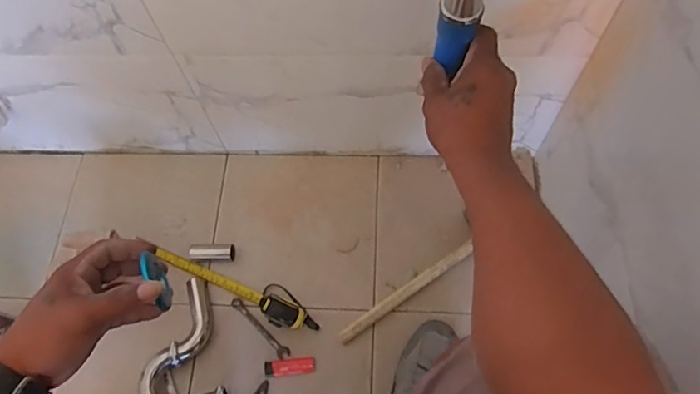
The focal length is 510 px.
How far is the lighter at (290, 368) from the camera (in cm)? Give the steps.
Opposite edges: (264, 369), (315, 364)
Real size parallel to the image plane ~ 8.4 cm
Apparent size = sqrt((315 - 264)**2 + (369 - 364)**2) = 51 px
Distance = focal length * real size / apparent size = 510 * 8.4 / 51 = 84.0 cm
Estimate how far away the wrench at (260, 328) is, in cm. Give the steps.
Opposite edges: (232, 299), (288, 356)
Real size parallel to the image plane ~ 13.7 cm
Apparent size = sqrt((288 - 232)**2 + (356 - 299)**2) = 80 px
Distance = focal length * real size / apparent size = 510 * 13.7 / 80 = 87.3 cm
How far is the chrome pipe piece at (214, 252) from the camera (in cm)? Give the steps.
Opposite edges: (188, 251), (235, 252)
Real size parallel to the image plane ~ 8.5 cm
Apparent size = sqrt((235 - 188)**2 + (252 - 251)**2) = 47 px
Distance = focal length * real size / apparent size = 510 * 8.5 / 47 = 92.2 cm
